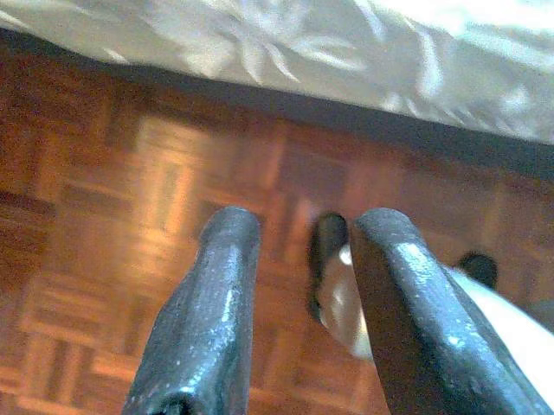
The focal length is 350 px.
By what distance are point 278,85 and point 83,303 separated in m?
0.568

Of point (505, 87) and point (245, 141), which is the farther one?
point (245, 141)

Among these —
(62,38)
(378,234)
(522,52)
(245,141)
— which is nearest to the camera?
(378,234)

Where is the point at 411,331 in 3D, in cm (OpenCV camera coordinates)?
(2.3, 2.2, 6.2)

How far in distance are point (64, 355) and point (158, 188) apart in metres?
0.373

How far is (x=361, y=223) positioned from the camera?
0.315ft

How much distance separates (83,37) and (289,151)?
38.3 cm

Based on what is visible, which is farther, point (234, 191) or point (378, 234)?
point (234, 191)

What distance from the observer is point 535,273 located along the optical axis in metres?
0.702

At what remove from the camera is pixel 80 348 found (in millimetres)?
653

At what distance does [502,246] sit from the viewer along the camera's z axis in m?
0.690

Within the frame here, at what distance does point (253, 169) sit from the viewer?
0.644 m

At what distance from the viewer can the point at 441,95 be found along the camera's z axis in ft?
1.033

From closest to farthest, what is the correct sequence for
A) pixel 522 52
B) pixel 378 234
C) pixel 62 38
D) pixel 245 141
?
pixel 378 234 → pixel 522 52 → pixel 62 38 → pixel 245 141

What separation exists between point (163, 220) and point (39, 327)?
0.317 meters

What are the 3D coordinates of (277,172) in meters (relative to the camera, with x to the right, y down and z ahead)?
(-0.011, -0.065, 0.645)

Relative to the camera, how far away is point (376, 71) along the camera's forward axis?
0.300 m

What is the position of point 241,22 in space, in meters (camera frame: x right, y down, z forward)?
(-0.034, -0.150, 0.277)

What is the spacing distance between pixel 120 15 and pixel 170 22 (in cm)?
4.3

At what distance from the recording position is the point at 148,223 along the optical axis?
64.3 cm

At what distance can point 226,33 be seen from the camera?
0.953 ft

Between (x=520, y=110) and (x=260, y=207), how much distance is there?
1.415 feet

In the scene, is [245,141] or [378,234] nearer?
[378,234]
